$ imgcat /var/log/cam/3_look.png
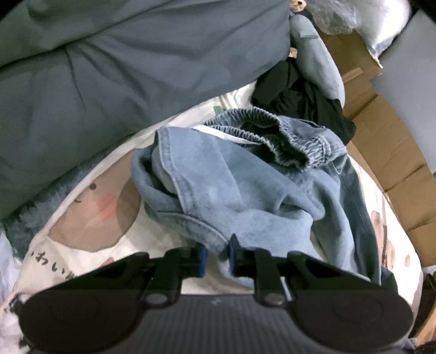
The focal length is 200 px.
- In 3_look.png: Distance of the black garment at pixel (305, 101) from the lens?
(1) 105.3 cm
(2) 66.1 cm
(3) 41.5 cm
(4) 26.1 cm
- 3
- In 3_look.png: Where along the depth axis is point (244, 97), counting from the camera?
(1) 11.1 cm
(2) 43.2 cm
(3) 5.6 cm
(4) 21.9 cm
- 2
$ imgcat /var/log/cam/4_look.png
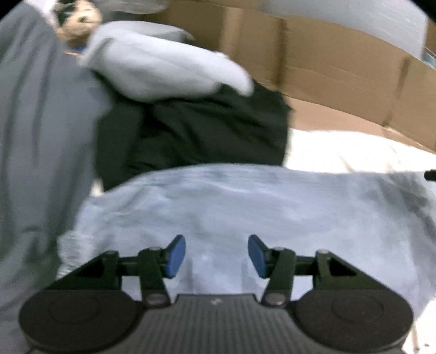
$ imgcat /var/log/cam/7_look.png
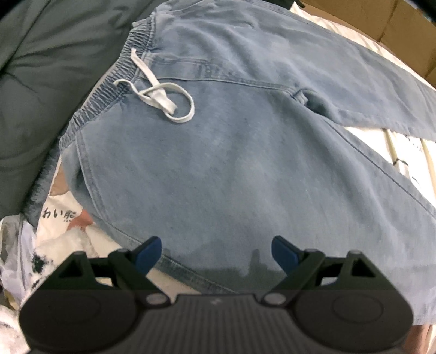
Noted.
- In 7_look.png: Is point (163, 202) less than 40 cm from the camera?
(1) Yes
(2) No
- 1
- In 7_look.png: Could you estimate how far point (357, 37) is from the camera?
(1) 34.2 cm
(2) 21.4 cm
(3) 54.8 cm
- 1
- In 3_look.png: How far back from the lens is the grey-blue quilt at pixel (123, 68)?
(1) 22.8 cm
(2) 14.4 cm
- 1
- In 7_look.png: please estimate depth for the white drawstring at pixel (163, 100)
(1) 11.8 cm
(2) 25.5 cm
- 2
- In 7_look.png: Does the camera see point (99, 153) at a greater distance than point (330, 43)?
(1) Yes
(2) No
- 2
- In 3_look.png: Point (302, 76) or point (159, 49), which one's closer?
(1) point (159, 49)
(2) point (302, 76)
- 1
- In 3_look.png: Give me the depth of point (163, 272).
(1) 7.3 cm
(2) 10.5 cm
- 1
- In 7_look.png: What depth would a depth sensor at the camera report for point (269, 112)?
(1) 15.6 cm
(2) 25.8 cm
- 2
